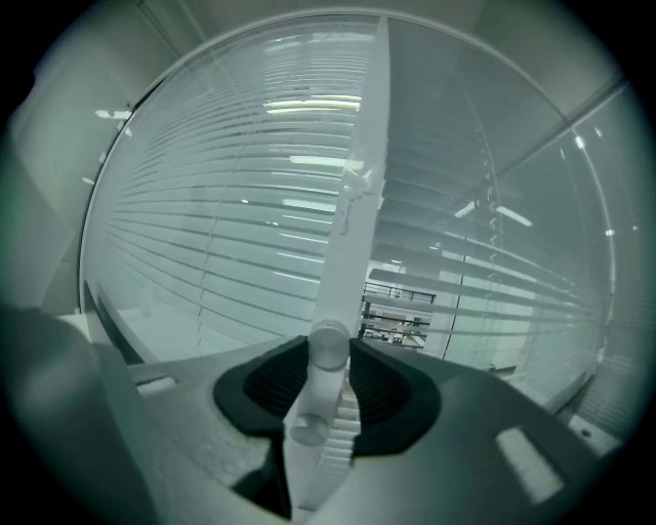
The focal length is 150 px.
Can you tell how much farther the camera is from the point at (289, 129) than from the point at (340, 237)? 4.3 cm
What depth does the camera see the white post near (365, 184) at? 11.5 cm
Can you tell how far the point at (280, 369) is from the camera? 6.7 cm
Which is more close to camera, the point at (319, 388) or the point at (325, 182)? The point at (319, 388)
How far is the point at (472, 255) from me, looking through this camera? 13.1 cm
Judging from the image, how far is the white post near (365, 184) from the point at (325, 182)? 5.4 cm
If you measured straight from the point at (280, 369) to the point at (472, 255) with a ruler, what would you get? 20.0 cm
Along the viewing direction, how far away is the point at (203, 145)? 17.2 cm
